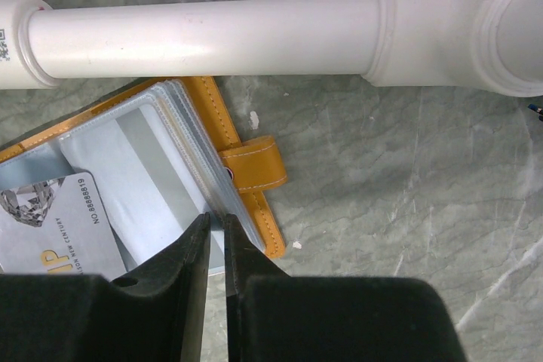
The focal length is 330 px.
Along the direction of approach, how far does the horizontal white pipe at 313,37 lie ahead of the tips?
2.1 centimetres.
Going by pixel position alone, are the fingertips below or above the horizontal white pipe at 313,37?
Below.
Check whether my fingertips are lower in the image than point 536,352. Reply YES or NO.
NO.
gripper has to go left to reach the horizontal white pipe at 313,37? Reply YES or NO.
NO.
